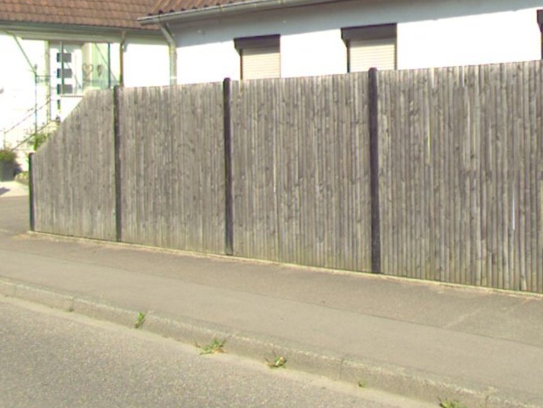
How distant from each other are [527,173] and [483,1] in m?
2.60

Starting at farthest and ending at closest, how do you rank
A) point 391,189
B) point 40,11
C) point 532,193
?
point 40,11, point 391,189, point 532,193

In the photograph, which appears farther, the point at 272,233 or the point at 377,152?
the point at 272,233

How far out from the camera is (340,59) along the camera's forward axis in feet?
30.4

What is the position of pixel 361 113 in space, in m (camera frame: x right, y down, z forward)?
(0.82, -0.80, 7.26)

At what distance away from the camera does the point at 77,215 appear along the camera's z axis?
1036 cm

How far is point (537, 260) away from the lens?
6220 millimetres

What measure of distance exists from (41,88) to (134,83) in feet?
9.15

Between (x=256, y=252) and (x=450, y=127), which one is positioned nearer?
(x=450, y=127)

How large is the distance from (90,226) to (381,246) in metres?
4.38

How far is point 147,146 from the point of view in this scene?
9.31 meters

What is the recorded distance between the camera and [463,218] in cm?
663

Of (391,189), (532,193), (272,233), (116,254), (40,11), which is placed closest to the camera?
(532,193)

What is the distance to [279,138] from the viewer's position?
796 centimetres

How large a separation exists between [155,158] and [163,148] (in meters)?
0.16

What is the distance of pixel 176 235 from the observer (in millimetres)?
9108

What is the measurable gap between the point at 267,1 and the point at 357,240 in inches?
144

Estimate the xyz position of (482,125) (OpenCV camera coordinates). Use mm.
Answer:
(1751, -632, 6517)

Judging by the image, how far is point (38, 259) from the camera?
408 inches

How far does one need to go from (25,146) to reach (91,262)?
13.7 m

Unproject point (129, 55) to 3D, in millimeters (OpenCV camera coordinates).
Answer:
(-4222, -4314, 24057)

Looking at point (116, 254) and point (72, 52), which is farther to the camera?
point (72, 52)

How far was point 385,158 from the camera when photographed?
23.4ft
